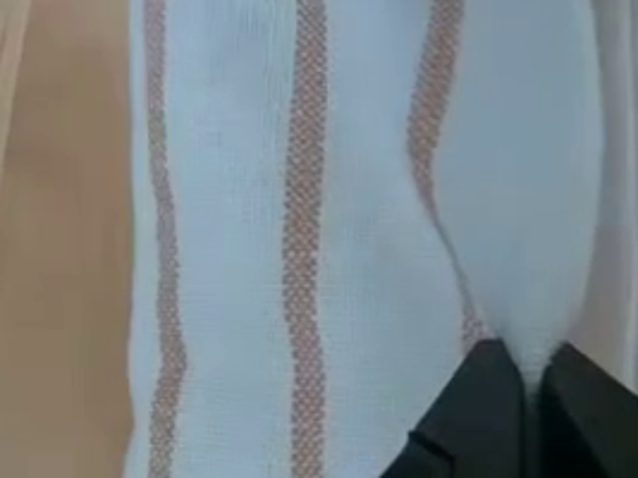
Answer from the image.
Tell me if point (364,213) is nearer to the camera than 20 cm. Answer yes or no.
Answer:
yes
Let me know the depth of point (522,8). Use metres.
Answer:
0.132 m
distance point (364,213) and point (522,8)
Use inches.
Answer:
1.9 in
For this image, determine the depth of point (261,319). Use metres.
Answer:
0.160 m
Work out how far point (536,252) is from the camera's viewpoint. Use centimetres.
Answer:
12.2 cm
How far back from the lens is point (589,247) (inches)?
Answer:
4.7 in
